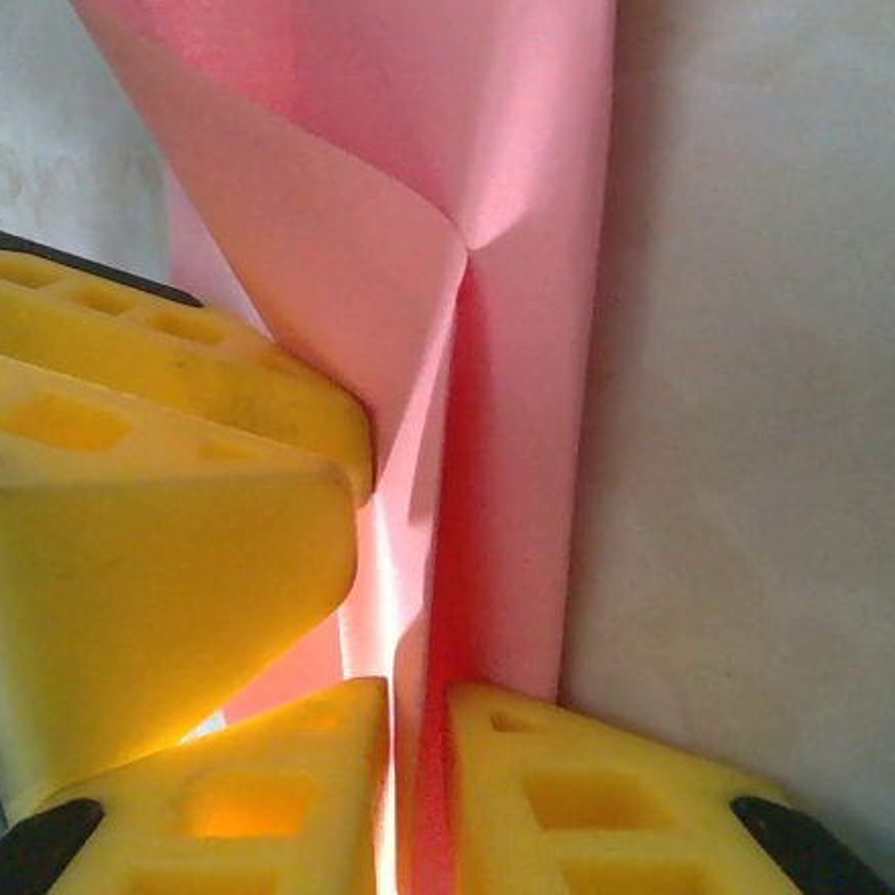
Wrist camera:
Prompt: Say whether the paper at <373, 100> is less than 6 inches from the pincer tips. Reply YES or NO.
Response: YES

